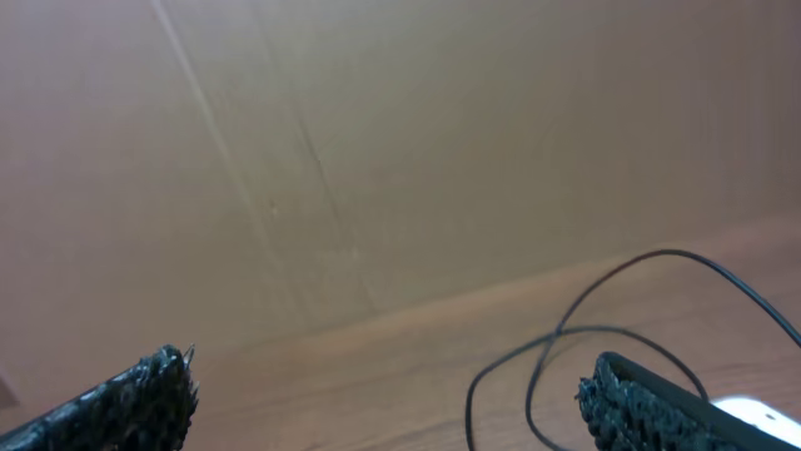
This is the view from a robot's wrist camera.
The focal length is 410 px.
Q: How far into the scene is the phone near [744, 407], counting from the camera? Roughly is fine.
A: I'd say 0.31 m.
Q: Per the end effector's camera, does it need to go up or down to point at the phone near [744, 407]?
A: Shift down, then it points at the phone near [744, 407].
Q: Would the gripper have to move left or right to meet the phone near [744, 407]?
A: It's right for the phone near [744, 407].
